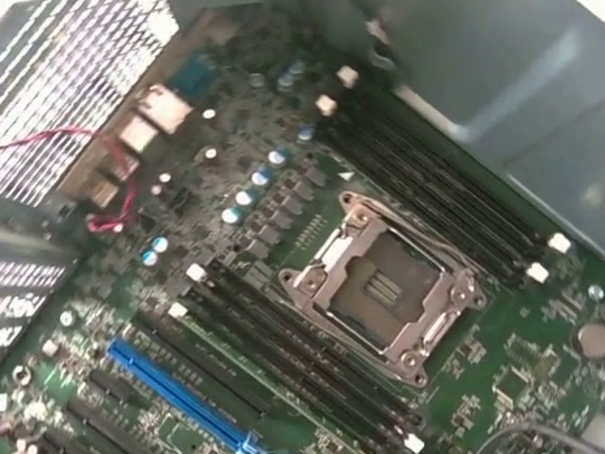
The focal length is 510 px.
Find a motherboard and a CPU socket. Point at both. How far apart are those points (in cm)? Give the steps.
Motherboard: pixel (319, 284), depth ≈ 28.4 cm
CPU socket: pixel (389, 293), depth ≈ 29.0 cm
Difference in the image plane ≈ 4.0 cm
Depth difference = 29.0 - 28.4 = 0.6 cm
Distance = √(difference in the image plane² + depth difference²) = √(4.0² + 0.6²) = 4.0 cm
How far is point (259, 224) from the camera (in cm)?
28.9
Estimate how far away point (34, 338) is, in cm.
28.5
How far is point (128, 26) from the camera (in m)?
0.215
